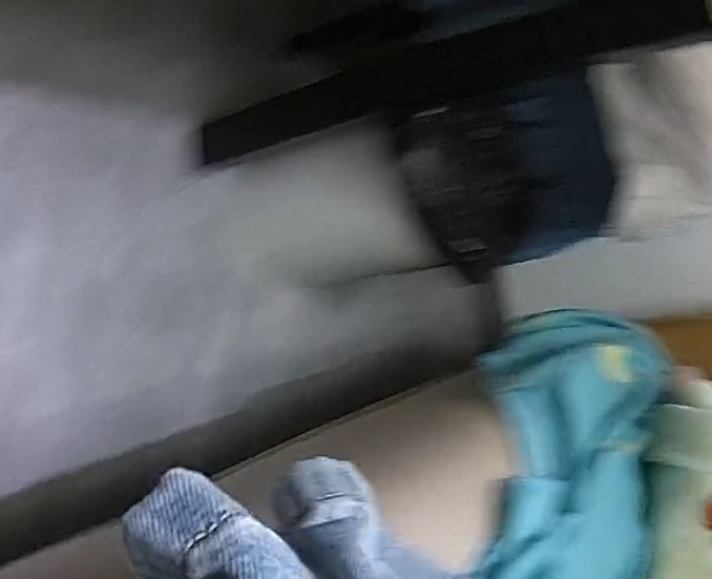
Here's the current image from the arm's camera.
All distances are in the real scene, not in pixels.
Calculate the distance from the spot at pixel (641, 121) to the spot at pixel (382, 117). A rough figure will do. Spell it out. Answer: twenty-eight centimetres
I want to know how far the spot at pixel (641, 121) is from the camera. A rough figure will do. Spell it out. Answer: seventy-nine centimetres
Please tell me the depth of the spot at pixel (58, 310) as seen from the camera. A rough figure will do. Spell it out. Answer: sixty-five centimetres
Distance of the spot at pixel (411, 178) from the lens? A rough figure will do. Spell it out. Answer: seventy-seven centimetres
